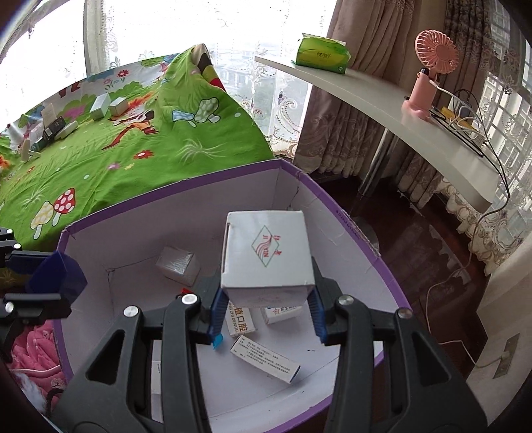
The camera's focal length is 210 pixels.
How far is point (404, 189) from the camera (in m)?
1.14
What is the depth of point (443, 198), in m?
1.05
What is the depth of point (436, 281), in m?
0.90
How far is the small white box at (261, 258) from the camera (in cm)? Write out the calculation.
Real size ≈ 4.1 cm
Endpoints: (222, 260), (311, 257)
Size in pixels = √((311 − 222)² + (260 − 257)²) = 89 px
Distance from the camera = focal length × real size / size in pixels = 210 × 4.1 / 89 = 9.7 cm
